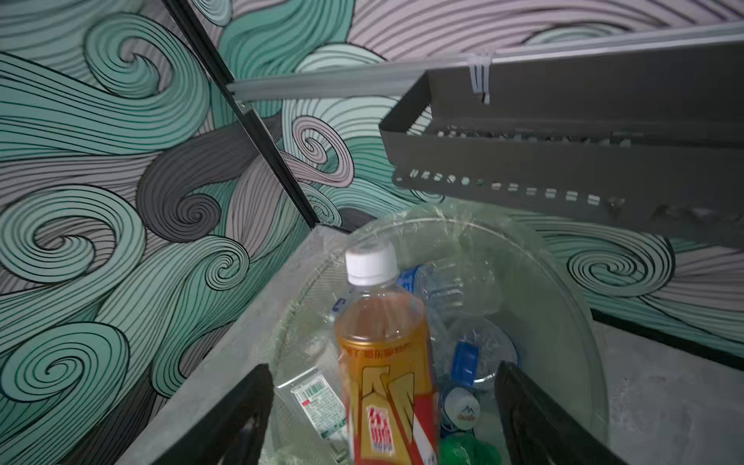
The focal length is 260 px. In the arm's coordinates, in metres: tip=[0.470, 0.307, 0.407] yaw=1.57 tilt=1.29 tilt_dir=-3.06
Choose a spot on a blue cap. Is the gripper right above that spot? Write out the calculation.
Blue cap: at (466, 352)
Spot straight below the gripper: (412, 425)
Gap right in the picture ~ 0.040 m
Gap up in the picture ~ 0.060 m
Picture right, in the arm's axes = (cos(yaw), sin(yaw)) = (cos(1.57), sin(1.57)) = (0.001, 1.000)
Picture up, in the arm's axes = (-sin(yaw), cos(yaw)) = (-1.000, 0.001)
Move = gap right * picture right + gap up * picture up = 0.040 * (0.001, 1.000) + 0.060 * (-1.000, 0.001) = (-0.060, 0.040) m
Target = tip + move = (0.470, 0.307) + (-0.060, 0.040) = (0.410, 0.347) m
Distance to move = sqrt((-0.060)**2 + 0.040**2) = 0.072 m
Lined up (within 0.02 m)? 0.072 >= 0.02, so no
